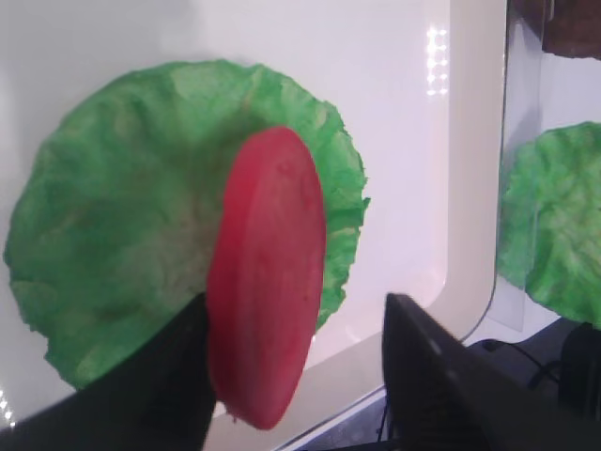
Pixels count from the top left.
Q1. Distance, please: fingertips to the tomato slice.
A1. 15 millimetres.

